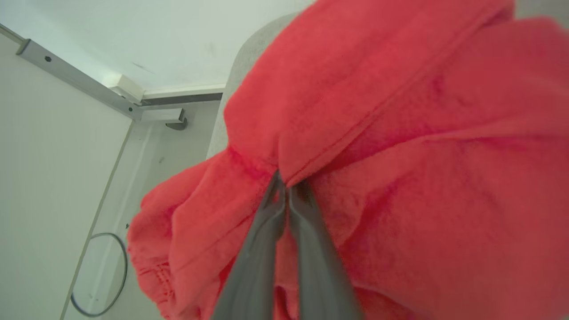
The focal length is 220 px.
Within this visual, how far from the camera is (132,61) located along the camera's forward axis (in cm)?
54.0

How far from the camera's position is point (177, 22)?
432 mm

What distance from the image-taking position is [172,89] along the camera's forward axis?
63.0 centimetres

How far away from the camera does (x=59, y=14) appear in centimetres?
42.2

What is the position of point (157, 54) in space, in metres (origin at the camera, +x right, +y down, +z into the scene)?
(-0.307, -0.281, 0.515)

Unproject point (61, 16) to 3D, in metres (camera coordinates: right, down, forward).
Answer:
(-0.480, -0.332, 0.429)

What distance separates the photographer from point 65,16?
428 mm

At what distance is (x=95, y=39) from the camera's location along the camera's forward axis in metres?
0.481

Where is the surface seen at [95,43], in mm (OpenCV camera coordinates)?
(-449, -303, 492)

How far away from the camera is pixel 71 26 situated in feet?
1.479

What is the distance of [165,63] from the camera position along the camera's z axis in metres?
0.539

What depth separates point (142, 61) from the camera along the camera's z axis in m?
0.537
